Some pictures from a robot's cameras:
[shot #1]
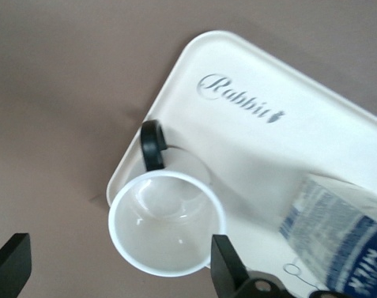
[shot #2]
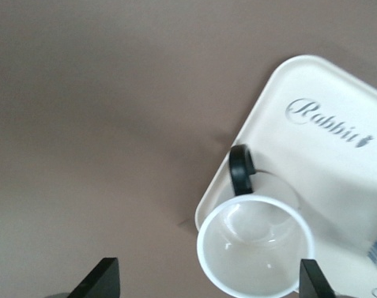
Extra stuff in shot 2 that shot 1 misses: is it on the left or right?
left
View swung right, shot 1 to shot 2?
no
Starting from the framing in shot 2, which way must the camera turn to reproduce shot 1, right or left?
right
